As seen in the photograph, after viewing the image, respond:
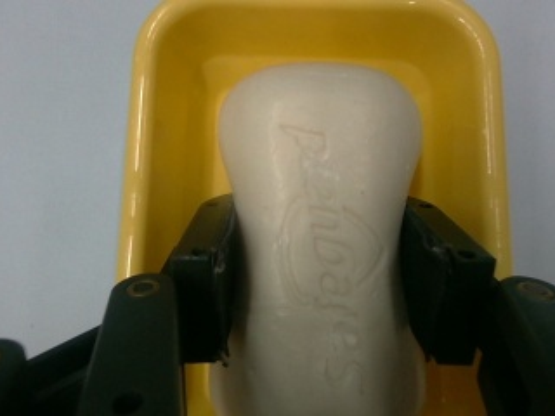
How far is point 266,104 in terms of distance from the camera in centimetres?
7.4

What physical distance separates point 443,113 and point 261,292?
2.86 inches

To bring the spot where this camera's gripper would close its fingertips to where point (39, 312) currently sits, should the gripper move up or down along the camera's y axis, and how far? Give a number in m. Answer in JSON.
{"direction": "down", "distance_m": 0.027}

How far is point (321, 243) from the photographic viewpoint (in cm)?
6.9

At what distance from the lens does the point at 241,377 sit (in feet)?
0.24

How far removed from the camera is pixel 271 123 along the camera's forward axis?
7.3 centimetres

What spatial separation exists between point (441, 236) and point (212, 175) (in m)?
0.07

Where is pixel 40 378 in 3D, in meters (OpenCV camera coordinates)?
(-0.037, 0.027, 0.059)

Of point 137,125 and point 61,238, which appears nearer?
point 137,125

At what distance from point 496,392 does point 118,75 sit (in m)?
0.14

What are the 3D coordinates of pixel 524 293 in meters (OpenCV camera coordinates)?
(0.042, 0.015, 0.064)

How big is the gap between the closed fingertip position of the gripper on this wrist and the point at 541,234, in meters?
0.08

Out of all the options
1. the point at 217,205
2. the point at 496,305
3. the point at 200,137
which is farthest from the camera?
the point at 200,137

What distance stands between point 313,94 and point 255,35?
43 millimetres

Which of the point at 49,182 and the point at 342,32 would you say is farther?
the point at 49,182

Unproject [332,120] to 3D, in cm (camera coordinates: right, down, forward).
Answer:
(1.0, -1.7, 7.2)

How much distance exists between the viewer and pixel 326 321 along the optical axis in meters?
0.07

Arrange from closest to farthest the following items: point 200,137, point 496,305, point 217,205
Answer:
1. point 496,305
2. point 217,205
3. point 200,137

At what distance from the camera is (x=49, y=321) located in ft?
0.40

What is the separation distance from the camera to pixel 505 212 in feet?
0.29

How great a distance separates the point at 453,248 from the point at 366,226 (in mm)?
16

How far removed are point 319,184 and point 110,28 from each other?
0.11m

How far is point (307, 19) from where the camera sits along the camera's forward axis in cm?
10.0

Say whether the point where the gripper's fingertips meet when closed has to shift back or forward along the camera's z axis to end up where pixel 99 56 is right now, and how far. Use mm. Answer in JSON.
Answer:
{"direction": "forward", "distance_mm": 20}

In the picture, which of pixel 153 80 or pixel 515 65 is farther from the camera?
pixel 515 65

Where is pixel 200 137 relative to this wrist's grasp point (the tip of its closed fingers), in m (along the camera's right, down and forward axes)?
(-0.033, -0.028, 0.005)

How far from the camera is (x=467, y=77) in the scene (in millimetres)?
95
